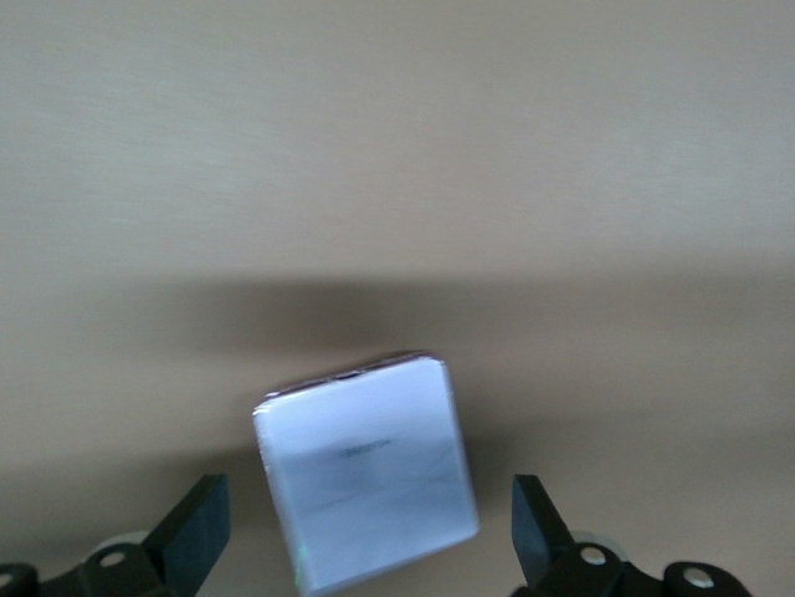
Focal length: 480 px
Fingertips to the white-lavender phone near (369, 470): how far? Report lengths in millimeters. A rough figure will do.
6 millimeters
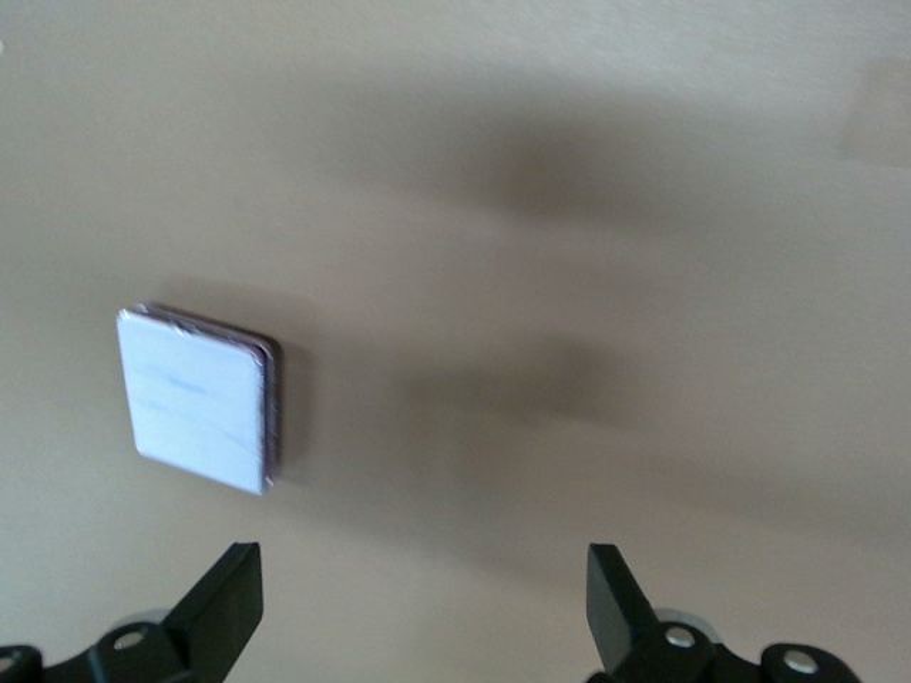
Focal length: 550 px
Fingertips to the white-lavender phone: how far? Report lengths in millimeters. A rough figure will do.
158 millimeters
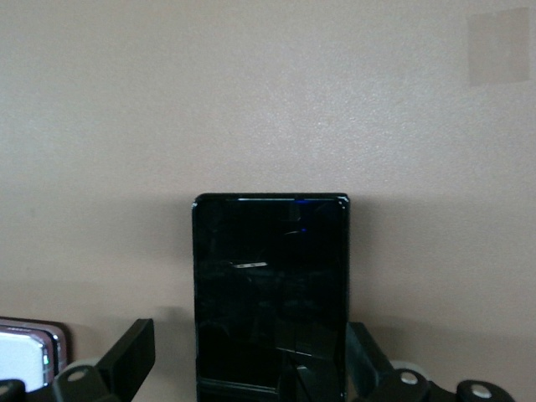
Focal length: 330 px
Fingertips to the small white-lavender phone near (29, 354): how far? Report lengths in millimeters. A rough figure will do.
111 millimeters
